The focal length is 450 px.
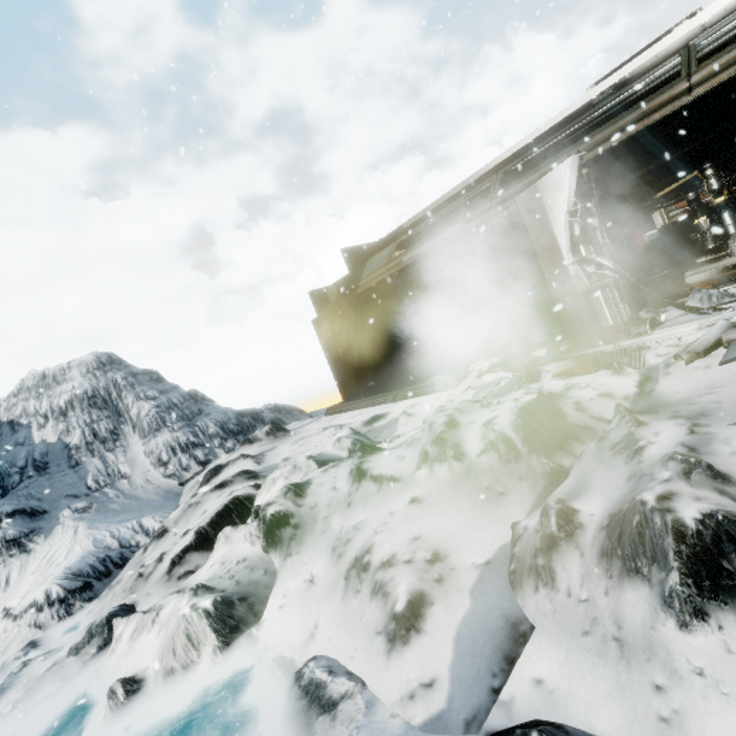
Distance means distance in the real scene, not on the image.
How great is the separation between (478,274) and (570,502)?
6.06 metres

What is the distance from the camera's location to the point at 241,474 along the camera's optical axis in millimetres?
9092

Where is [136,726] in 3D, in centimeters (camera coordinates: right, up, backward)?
(-217, -339, -469)

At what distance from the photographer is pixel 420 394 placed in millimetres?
10211

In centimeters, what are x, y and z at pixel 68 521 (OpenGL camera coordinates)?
(-695, -354, -1135)

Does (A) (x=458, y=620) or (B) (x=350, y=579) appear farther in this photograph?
(B) (x=350, y=579)

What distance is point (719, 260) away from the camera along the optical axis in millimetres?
11106

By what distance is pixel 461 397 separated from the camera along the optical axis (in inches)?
326

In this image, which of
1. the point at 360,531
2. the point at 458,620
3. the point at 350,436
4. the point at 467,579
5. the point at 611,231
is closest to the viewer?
the point at 458,620

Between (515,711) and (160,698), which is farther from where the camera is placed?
(160,698)

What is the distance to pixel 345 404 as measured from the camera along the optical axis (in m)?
13.1

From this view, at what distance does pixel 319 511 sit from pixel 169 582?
274 cm

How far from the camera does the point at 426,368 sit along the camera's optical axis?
10.9 meters

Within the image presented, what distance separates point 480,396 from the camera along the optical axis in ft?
25.0

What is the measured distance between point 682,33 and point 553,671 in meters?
10.1

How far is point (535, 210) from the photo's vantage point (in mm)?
7141

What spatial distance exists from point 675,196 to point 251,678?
49.9 feet

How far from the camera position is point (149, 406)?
48.0 feet

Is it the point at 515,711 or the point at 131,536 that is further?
the point at 131,536

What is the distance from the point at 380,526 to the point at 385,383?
7612mm

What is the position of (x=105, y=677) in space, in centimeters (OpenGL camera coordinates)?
(-299, -354, -567)

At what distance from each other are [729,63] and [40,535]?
601 inches

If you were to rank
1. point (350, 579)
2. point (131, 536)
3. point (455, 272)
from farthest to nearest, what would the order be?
point (131, 536)
point (455, 272)
point (350, 579)
